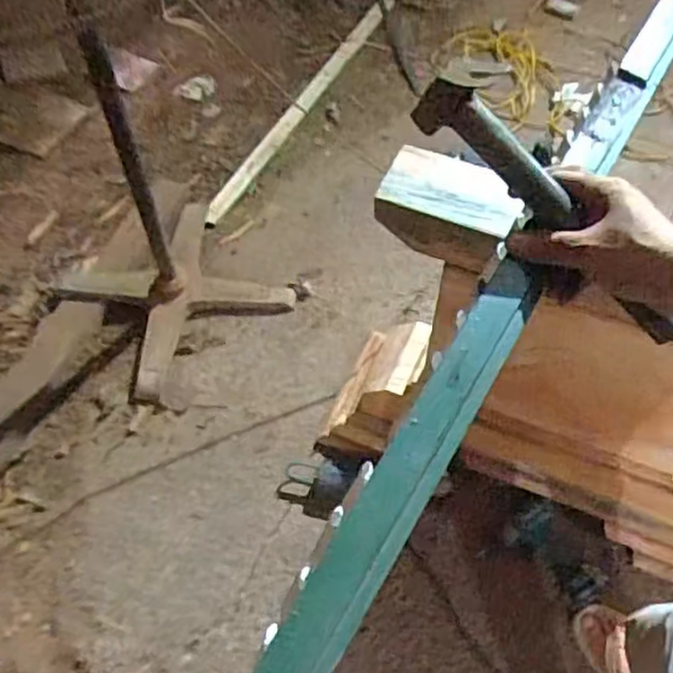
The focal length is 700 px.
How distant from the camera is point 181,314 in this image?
152.2 cm

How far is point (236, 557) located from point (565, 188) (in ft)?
3.237

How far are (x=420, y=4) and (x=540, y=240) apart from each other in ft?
5.897

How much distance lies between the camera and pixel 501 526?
1.282 m

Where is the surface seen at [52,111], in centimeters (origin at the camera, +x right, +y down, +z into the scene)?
(-71.5, -56.5, 182.6)

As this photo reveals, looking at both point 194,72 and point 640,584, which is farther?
point 194,72

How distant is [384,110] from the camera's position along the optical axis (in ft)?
6.327

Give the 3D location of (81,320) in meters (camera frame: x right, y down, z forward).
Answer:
(-0.550, -0.033, 1.544)

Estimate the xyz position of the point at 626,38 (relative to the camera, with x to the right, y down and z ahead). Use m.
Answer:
(0.864, -0.886, 2.110)

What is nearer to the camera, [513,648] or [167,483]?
[513,648]

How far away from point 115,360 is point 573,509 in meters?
0.968

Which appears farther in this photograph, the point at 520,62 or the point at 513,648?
the point at 520,62

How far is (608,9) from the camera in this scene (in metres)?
2.121

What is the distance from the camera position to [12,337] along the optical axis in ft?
5.036

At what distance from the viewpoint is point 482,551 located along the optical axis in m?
1.260

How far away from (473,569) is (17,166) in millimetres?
1402

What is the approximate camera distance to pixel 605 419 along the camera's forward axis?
110.0 centimetres

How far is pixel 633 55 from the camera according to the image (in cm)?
71.5

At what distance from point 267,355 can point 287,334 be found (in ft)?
0.212

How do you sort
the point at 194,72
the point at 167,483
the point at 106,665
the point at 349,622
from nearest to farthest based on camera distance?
the point at 349,622, the point at 106,665, the point at 167,483, the point at 194,72

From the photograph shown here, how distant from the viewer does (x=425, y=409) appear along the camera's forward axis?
0.450 meters

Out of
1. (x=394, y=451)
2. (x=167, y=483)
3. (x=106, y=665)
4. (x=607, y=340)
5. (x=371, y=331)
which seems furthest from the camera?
(x=371, y=331)

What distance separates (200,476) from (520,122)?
4.145 feet
